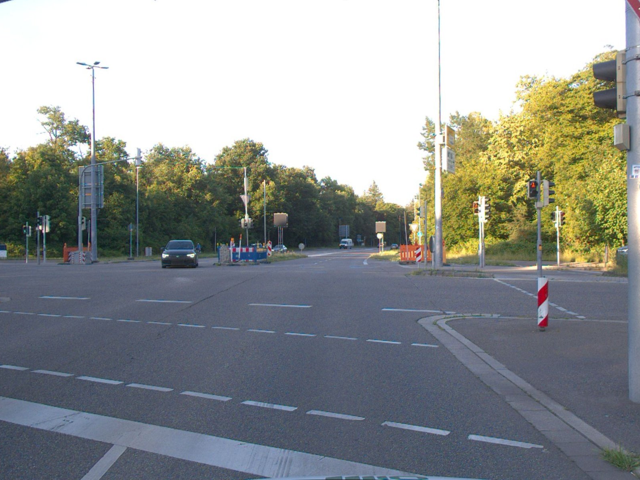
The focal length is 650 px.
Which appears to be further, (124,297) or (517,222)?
(517,222)

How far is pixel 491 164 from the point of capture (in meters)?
62.3

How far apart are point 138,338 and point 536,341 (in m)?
5.82

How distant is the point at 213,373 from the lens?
23.6ft

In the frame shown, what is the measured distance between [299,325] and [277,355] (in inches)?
103

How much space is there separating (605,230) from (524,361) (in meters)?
38.3

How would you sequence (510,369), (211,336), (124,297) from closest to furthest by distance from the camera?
(510,369), (211,336), (124,297)

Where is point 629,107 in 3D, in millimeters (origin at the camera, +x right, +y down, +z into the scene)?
(2983, -1216, 6129)

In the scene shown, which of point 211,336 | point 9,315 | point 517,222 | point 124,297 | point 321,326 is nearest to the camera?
point 211,336

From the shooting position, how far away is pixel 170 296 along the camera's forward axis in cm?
1667

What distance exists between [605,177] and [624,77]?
39.5 meters

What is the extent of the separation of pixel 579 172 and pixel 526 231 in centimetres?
677

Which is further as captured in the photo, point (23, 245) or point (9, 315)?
point (23, 245)

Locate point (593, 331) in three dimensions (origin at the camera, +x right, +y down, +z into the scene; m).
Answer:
(4.20, 1.35, 9.82)

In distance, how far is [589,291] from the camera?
15.8m

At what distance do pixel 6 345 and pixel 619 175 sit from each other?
39563 millimetres

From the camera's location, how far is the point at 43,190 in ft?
214

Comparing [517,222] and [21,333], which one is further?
[517,222]

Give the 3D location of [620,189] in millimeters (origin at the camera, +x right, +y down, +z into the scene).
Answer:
(19154, -3111, 40562)

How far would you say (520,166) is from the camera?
64882mm

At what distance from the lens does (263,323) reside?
1117 centimetres

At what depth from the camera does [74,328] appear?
1079 centimetres

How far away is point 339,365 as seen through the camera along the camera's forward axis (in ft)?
25.1
